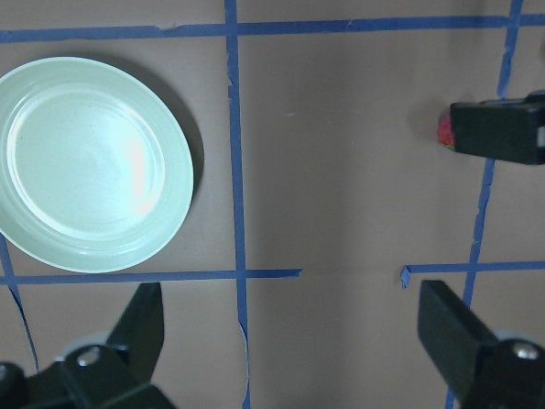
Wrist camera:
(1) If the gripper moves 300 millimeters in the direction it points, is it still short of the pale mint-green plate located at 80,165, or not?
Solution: nope
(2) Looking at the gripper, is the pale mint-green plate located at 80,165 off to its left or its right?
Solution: left
